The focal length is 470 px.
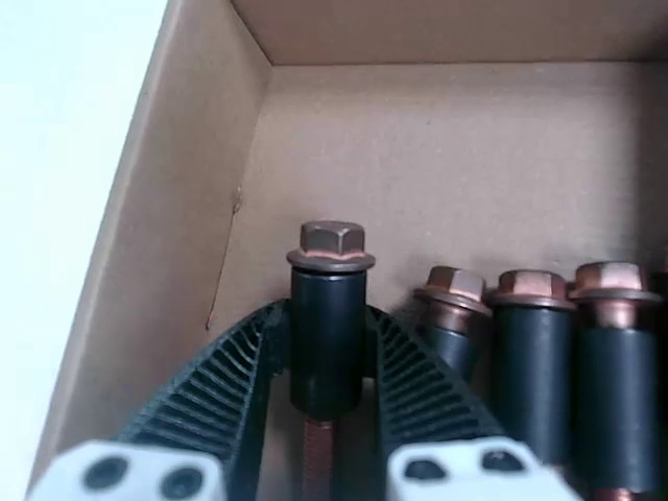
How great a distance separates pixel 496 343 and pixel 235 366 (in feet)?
0.25

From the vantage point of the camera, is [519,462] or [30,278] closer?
[519,462]

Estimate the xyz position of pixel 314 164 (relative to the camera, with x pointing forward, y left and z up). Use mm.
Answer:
(183, 11, 34)

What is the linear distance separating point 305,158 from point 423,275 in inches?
2.59

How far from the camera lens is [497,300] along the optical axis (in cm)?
13.6

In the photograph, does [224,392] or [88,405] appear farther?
[88,405]

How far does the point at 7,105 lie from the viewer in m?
0.19

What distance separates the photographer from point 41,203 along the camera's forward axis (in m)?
0.17

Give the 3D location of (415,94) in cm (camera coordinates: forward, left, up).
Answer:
(17.9, -2.7, 5.9)

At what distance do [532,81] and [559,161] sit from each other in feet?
0.10

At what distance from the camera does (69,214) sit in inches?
6.55

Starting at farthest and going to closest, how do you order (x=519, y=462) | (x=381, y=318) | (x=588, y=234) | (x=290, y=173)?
1. (x=290, y=173)
2. (x=588, y=234)
3. (x=381, y=318)
4. (x=519, y=462)

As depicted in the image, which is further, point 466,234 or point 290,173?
point 290,173

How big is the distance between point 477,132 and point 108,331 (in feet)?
0.45

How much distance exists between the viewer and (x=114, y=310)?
0.453 feet

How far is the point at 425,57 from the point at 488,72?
0.079 feet

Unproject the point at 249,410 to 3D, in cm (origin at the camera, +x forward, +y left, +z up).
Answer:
(9.8, 1.9, -3.3)

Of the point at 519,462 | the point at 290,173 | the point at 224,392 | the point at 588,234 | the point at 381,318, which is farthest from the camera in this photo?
the point at 290,173

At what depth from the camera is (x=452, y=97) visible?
0.17 meters

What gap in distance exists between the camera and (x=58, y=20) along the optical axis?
0.20 metres

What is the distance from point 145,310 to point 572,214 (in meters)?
0.14

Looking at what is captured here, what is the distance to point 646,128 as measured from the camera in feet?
0.51

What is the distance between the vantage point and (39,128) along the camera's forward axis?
0.592 ft
